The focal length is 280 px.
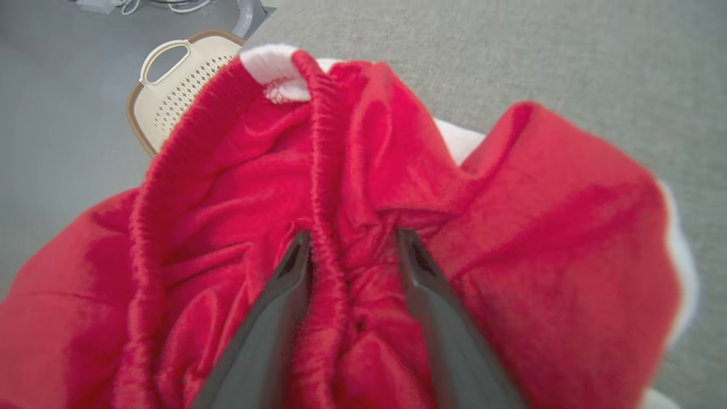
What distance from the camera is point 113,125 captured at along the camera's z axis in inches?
26.13
